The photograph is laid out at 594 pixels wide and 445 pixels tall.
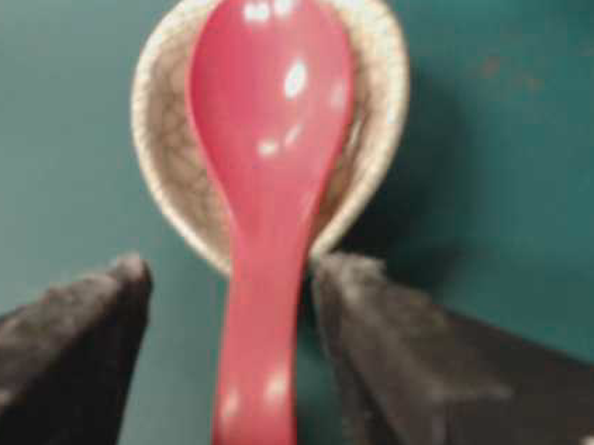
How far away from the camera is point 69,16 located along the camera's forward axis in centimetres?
27.6

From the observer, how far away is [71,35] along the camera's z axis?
0.889 feet

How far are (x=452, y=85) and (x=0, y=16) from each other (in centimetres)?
14.0

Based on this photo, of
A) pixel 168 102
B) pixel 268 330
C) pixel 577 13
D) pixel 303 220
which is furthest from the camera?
pixel 577 13

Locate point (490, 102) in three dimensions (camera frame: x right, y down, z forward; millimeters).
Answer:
(49, -31, 238)

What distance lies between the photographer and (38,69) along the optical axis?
0.264 metres

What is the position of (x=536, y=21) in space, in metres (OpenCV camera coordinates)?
(0.065, -0.054, 0.253)

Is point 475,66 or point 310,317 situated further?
point 475,66

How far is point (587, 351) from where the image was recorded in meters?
0.194

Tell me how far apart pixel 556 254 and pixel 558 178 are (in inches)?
0.87

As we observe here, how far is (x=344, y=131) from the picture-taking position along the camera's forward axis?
0.211 m

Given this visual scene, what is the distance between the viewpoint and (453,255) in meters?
0.212

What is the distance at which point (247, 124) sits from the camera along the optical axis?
21.8 cm

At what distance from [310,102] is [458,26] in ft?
0.197

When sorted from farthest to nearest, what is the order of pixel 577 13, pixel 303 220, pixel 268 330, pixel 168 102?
pixel 577 13, pixel 168 102, pixel 303 220, pixel 268 330

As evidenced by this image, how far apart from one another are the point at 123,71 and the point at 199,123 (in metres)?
0.052

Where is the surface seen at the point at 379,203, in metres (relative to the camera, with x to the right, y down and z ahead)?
(0.020, -0.005, 0.223)

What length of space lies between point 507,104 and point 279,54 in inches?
2.35

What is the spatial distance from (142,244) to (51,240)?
0.024 m

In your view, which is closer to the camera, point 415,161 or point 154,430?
point 154,430

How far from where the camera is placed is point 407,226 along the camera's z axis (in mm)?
218

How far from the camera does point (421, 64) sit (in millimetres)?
249
